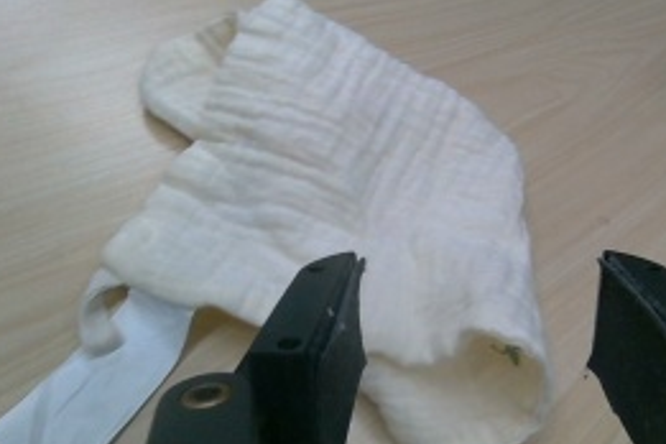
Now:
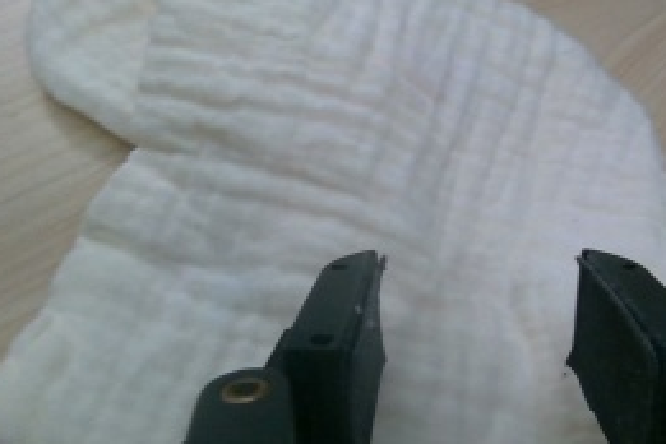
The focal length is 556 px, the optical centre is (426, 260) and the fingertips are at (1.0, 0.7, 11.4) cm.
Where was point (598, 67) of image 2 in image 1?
[486, 120]
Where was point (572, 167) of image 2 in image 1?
[460, 174]
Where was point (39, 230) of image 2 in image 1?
[135, 180]
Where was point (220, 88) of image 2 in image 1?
[251, 107]
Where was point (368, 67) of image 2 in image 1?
[335, 103]
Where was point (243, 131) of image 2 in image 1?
[261, 130]
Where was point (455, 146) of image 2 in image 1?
[385, 153]
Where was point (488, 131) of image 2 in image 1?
[408, 148]
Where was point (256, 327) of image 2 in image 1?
[254, 235]
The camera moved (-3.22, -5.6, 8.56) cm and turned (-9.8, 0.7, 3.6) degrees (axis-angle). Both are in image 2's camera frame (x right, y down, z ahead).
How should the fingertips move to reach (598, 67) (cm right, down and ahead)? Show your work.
Match in image 1: (486, 120)
Lens distortion: small
Corrected for the turn = (486, 120) rotated by (9.8, -0.7, -3.6) degrees = (470, 10)
Parallax in x = 470 - 598 = -128 px
Pixels from centre = 470 - 426 = 44 px
Depth = (focal length * move right - pixels from centre * move ahead) / parallax = (556 * (-3.22) - 44 * 8.56) / (-128) = (-1790.32 - 376.64) / (-128) = -2166.96 / (-128) = 16.9 cm
Right of the camera = (x - centre x) * depth / focal length = (598 - 426) * 16.9 / 556 = 5.2 cm
Down from the camera = (y - centre y) * depth / focal length = (67 - 260) * 16.9 / 556 = -5.9 cm
From the fingertips = (right, down, depth) - fingertips = (5.2, -5.9, 16.9) - (1.0, 0.7, 11.4) = (4.2, -6.6, 5.5) cm
Is that point where the fingertips would close? no
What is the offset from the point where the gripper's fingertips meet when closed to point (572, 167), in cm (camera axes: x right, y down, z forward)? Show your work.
Match in image 1: (460, 174)
Lens distortion: small
Corrected for the turn = (460, 174) rotated by (9.8, -0.7, -3.6) degrees = (446, 71)
Parallax in x = 446 - 572 = -126 px
Pixels from centre = 446 - 426 = 20 px
Depth = (focal length * move right - pixels from centre * move ahead) / parallax = (556 * (-3.22) - 20 * 8.56) / (-126) = (-1790.32 - 171.2) / (-126) = -1961.52 / (-126) = 15.6 cm
Right of the camera = (x - centre x) * depth / focal length = (572 - 426) * 15.6 / 556 = 4.1 cm
Down from the camera = (y - centre y) * depth / focal length = (167 - 260) * 15.6 / 556 = -2.6 cm
From the fingertips = (right, down, depth) - fingertips = (4.1, -2.6, 15.6) - (1.0, 0.7, 11.4) = (3.1, -3.3, 4.2) cm
Is that point where the fingertips would close? no
